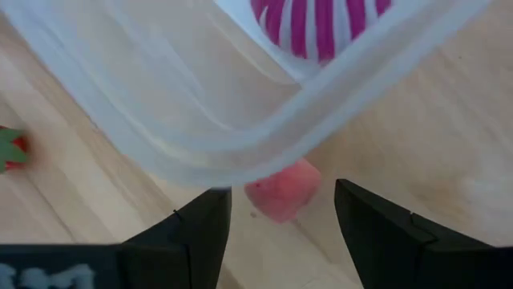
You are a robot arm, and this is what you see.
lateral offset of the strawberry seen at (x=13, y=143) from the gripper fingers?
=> 162 millimeters to the left.
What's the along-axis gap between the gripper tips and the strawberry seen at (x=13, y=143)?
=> 53 millimeters.
